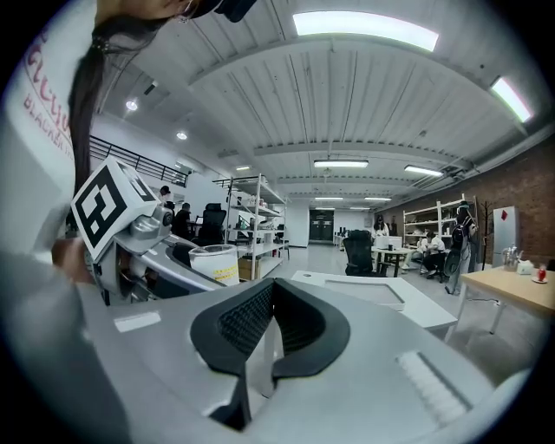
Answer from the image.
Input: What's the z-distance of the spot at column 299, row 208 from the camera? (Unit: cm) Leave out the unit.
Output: 511.0
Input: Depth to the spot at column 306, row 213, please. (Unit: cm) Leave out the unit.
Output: 507.1
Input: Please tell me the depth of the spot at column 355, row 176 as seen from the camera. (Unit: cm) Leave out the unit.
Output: 343.4
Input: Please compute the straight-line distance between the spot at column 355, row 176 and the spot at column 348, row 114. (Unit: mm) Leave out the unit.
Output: 2430
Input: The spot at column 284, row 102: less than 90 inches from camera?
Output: yes
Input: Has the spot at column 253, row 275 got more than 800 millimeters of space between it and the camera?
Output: yes
